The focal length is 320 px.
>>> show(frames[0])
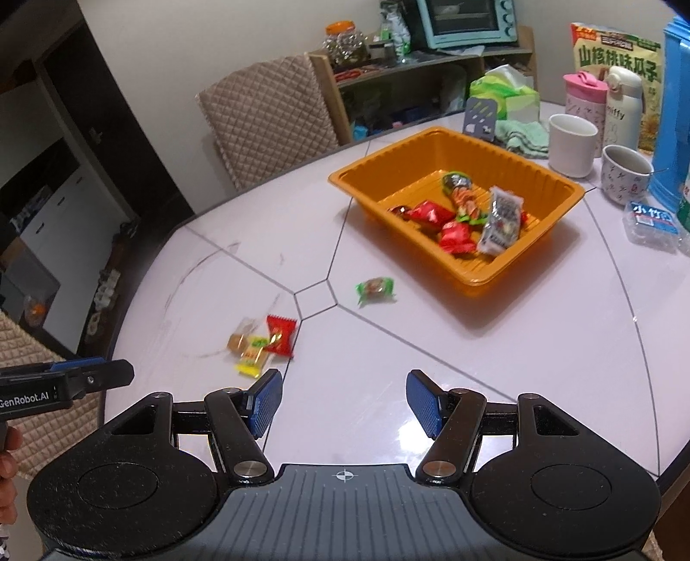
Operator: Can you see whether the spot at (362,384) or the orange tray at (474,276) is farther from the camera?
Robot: the spot at (362,384)
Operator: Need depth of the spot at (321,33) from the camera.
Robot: approx. 39.2 inches
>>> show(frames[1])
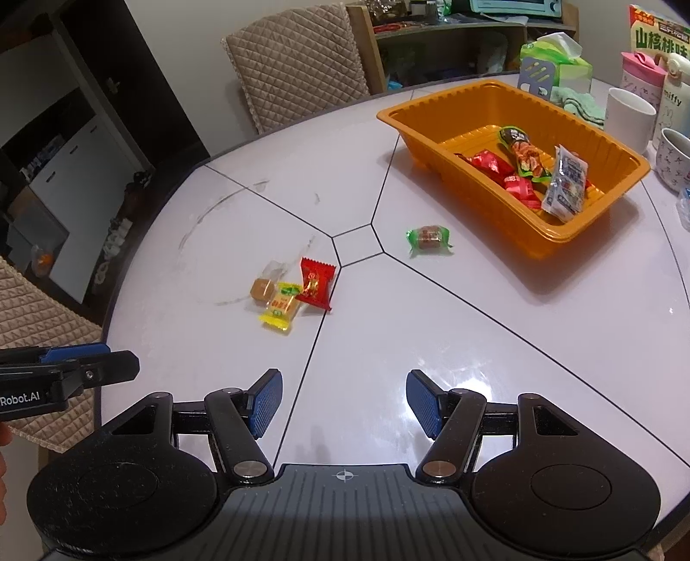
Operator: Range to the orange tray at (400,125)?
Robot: approx. 12.6 inches
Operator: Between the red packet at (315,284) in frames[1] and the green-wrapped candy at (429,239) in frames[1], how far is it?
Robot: approx. 4.4 inches
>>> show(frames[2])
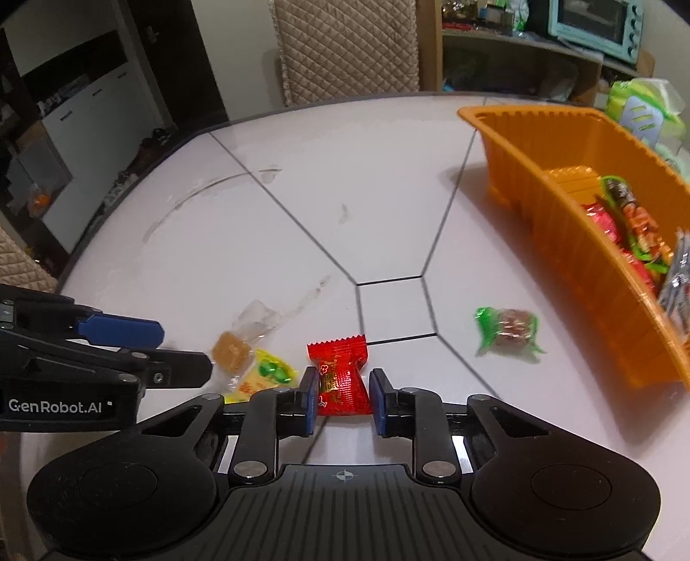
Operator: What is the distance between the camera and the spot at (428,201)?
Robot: approx. 10.2 inches
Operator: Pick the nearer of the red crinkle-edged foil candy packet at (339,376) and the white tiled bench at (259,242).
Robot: the red crinkle-edged foil candy packet
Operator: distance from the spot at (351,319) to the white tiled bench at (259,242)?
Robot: approx. 4.3 inches
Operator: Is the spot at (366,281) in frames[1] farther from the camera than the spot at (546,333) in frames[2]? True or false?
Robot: true
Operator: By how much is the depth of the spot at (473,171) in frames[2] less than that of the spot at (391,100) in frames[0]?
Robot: 38.8 inches
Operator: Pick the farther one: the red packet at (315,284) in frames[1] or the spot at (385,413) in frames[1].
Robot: the red packet at (315,284) in frames[1]
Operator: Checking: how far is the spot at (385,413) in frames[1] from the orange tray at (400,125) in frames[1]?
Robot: approx. 11.6 inches
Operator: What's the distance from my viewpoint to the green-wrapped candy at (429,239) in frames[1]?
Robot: approx. 11.4 inches
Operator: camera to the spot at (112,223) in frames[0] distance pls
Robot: approx. 95.3 inches
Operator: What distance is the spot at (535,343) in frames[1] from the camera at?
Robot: approx. 8.8 inches
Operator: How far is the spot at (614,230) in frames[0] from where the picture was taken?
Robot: approx. 12.3 inches
